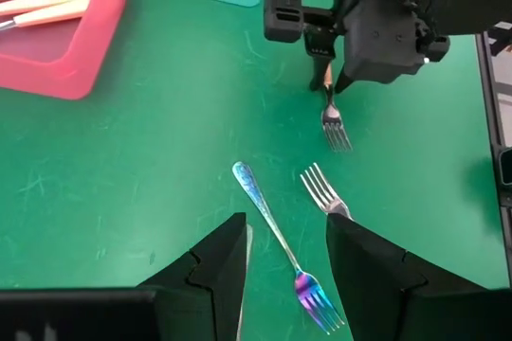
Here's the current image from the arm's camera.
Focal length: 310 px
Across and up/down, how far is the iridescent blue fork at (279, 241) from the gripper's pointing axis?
You'd move 0.3 inches to the right and 4.3 inches down.
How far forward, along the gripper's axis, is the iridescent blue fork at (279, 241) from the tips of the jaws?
6.4 inches in the pointing direction.
